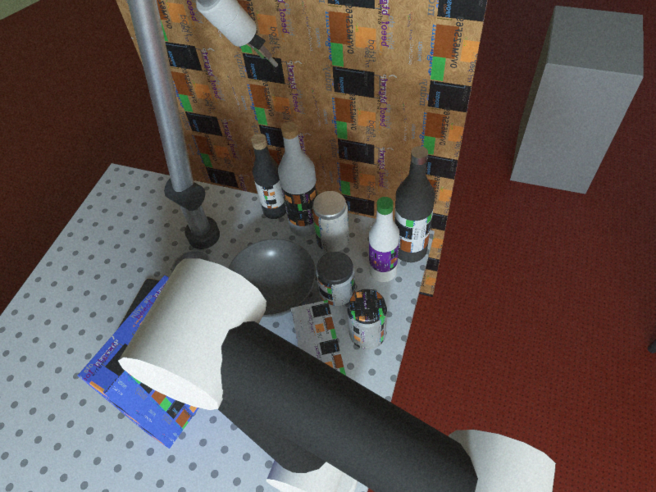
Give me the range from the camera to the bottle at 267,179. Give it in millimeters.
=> 1165 mm
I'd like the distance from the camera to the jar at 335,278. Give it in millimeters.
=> 1055 mm
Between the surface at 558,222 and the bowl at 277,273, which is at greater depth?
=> the surface at 558,222
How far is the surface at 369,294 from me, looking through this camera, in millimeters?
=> 1002 mm
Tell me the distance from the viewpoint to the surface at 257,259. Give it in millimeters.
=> 1186 mm
